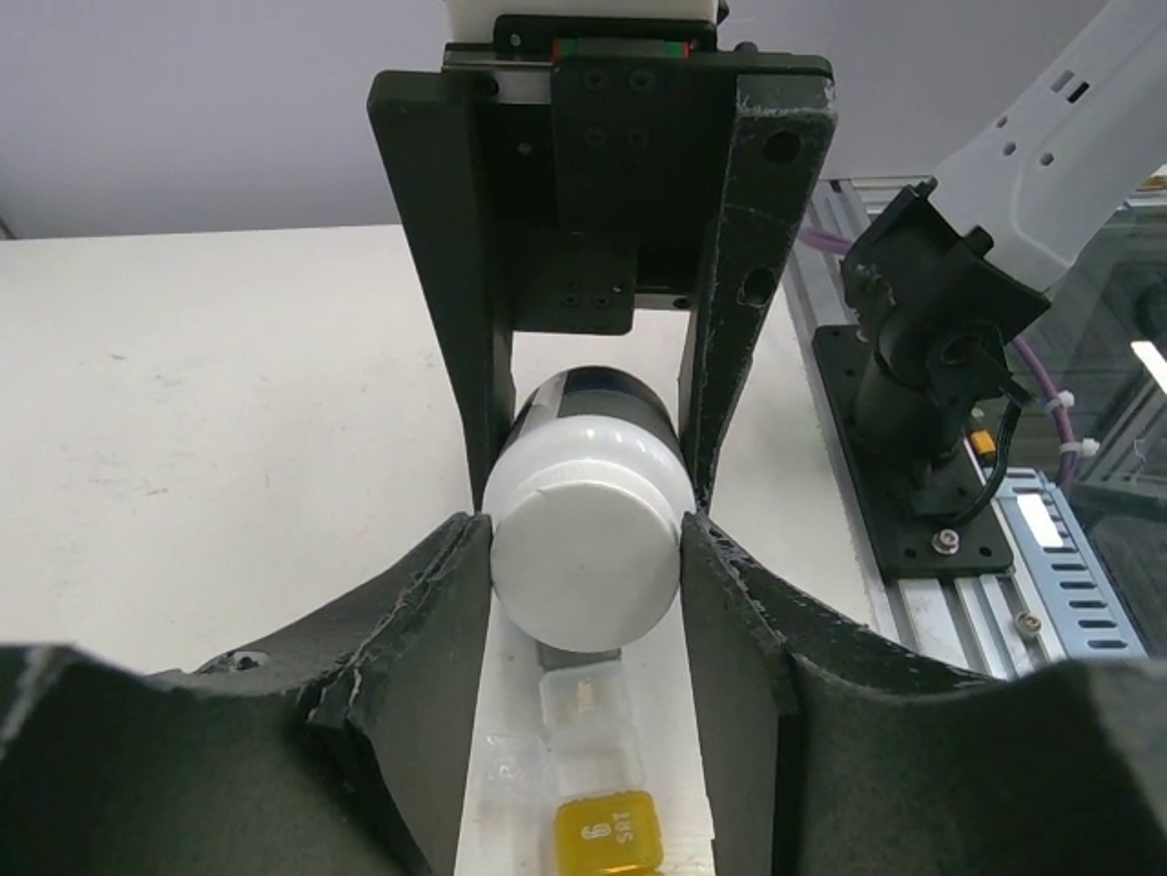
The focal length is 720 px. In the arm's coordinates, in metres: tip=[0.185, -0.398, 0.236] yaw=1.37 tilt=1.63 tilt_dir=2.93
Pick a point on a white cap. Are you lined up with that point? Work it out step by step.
White cap: at (589, 497)
Where the gripper would land if lowered straight down: (584, 531)
Offset right in the picture ≈ 0.001 m
Offset up in the picture ≈ 0.000 m
Picture right, in the arm's axes = (cos(yaw), sin(yaw)) = (cos(1.37), sin(1.37)) = (0.199, 0.980)
Picture up, in the arm's axes = (-sin(yaw), cos(yaw)) = (-0.980, 0.199)
Move = offset right · picture right + offset up · picture up = 0.001 · (0.199, 0.980) + 0.000 · (-0.980, 0.199) = (0.000, 0.001) m
Goal = tip + move = (0.185, -0.398) + (0.000, 0.001) = (0.185, -0.397) m
Length of the move = √(0.000² + 0.001²) = 0.001 m
Lined up (within 0.02 m)? 0.001 < 0.02, so yes
